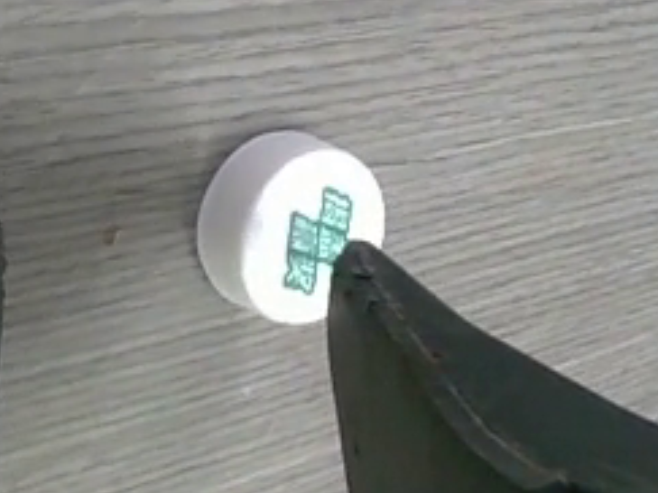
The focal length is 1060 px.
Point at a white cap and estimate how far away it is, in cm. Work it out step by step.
Position in the image: (280, 209)
Edges: (229, 296), (343, 149)
Apparent span = sqrt((343 - 229)^2 + (296 - 149)^2) = 186 px
Real span: about 3.0 cm
Depth = focal length * real span / apparent span = 1060 * 3.0 / 186 = 17.1 cm
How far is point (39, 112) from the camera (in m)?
0.153
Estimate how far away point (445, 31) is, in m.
0.189
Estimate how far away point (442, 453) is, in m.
0.087
